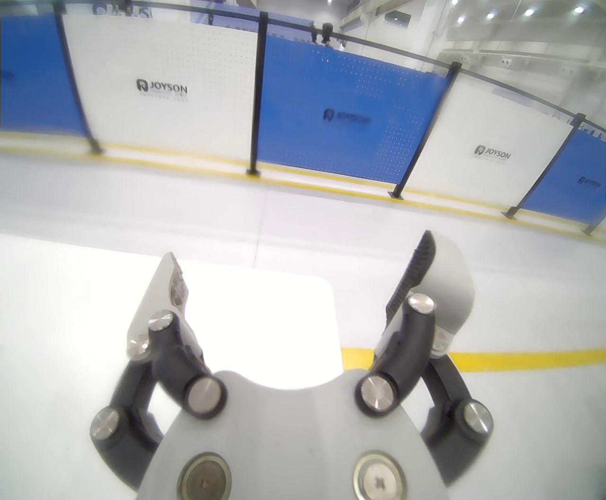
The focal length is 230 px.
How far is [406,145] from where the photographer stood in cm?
203.3

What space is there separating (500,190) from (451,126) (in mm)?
1050

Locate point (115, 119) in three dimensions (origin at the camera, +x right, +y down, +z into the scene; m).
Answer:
(-1.563, -1.048, 1.867)

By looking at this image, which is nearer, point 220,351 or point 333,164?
point 220,351

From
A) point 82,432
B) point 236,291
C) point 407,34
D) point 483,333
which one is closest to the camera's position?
point 82,432

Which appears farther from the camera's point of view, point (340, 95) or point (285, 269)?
point (340, 95)

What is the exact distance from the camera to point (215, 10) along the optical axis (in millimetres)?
1443

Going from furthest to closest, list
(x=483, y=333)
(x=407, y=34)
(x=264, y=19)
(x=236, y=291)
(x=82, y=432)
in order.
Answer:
1. (x=407, y=34)
2. (x=264, y=19)
3. (x=483, y=333)
4. (x=236, y=291)
5. (x=82, y=432)

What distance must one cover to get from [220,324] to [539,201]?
3604 mm

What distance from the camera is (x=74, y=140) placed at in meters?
1.960

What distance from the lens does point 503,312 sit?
1373 mm

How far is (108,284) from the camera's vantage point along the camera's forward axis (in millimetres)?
407

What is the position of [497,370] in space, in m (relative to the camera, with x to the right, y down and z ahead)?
(1.033, 0.669, 1.101)

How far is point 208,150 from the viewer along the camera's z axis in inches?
80.97

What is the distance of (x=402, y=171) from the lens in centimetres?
219.0

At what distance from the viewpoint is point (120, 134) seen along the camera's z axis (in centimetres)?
195.1

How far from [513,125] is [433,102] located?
85.8cm

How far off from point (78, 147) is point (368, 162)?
105.83 inches

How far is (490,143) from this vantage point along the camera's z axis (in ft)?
6.643

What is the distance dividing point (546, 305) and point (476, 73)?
6.183ft

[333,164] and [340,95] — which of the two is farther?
[333,164]

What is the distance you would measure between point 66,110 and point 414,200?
3.266 m

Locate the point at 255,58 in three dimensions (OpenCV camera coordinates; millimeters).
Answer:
(-312, -1337, 1619)
